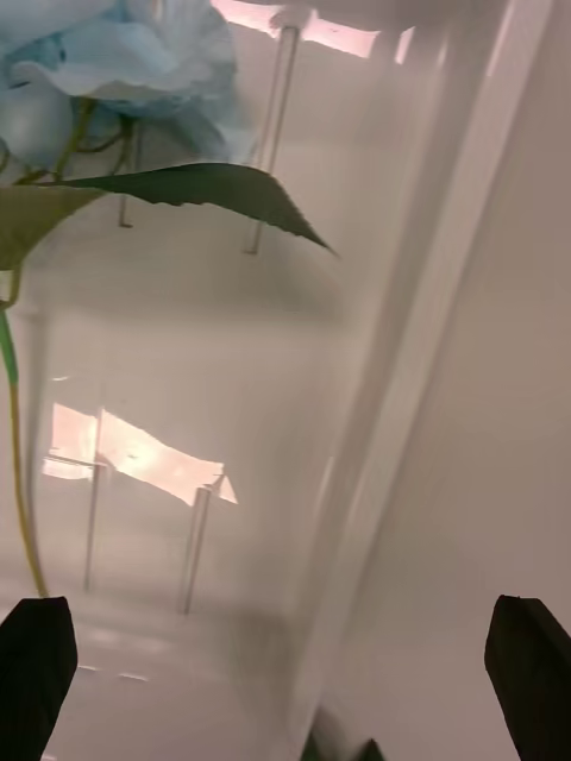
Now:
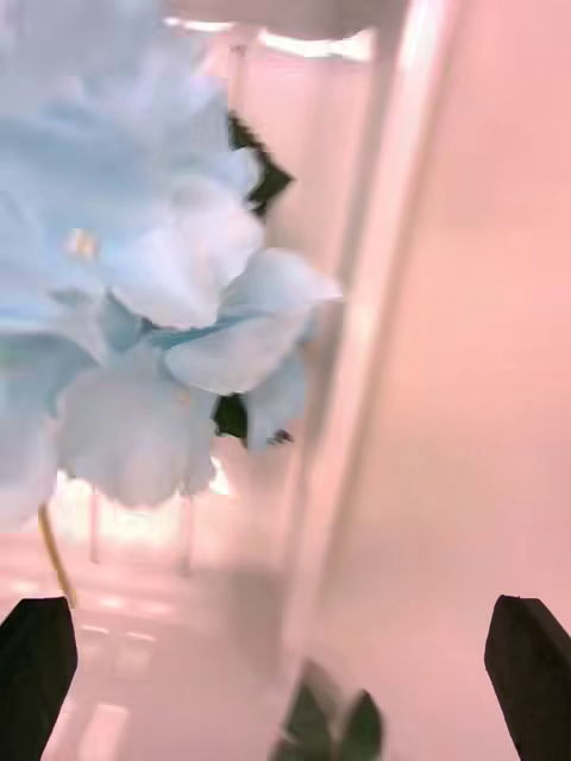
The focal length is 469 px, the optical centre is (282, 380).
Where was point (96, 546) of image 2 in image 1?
[91, 571]
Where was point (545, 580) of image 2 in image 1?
out of view
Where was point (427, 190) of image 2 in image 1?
[492, 203]
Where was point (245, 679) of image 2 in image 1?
[248, 735]
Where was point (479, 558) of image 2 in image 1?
hidden
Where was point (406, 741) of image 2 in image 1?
out of view
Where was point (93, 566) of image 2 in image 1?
[85, 596]
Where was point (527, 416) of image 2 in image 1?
out of view
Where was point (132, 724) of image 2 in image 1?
out of view
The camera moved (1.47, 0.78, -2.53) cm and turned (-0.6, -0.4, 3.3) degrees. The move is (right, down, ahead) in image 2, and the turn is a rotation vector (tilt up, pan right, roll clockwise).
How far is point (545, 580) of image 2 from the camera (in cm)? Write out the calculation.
In image 1: out of view, so can't triangulate
Estimated depth ≈ 26.1 cm
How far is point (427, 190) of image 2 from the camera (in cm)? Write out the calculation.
In image 1: (492, 203)
Lens distortion: small
Without the rotation = (492, 203) rotated by (0.6, 0.4, -3.3) degrees = (486, 185)
Parallax in x = 486 - 427 = 59 px
Pixels from centre = 486 - 282 = 204 px
Depth = (focal length × move right - pixels from centre × move ahead) / parallax = (469 × 1.47 - 204 × (-2.53)) / 59 = (689.43 - (-516.12)) / 59 = 1205.55 / 59 = 20.4 cm
